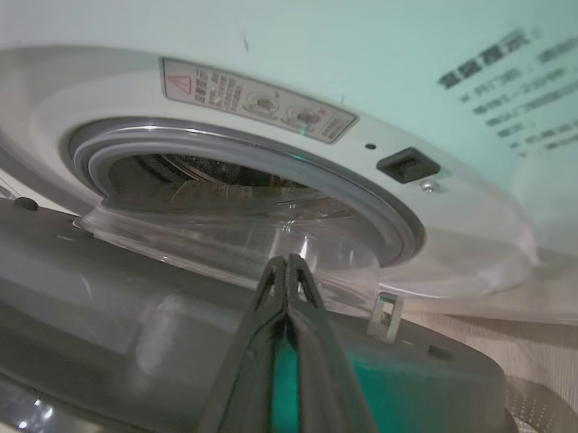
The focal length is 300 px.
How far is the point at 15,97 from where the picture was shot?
14.7cm

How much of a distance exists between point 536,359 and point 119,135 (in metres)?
0.637

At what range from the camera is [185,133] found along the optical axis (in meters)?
0.156

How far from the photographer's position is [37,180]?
0.871 feet

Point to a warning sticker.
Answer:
[255,98]

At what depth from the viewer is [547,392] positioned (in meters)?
0.419

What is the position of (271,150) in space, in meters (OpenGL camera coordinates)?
(-0.009, 0.034, -0.151)

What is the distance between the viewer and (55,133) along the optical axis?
0.604 feet

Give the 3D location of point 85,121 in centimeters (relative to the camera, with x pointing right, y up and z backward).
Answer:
(-11.7, 5.5, -16.5)

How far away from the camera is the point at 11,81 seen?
5.21 inches

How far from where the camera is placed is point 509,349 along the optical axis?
1.630 ft

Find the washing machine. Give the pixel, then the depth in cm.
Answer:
[8, 102], 15.1 cm

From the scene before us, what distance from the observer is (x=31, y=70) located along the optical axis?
4.83 inches
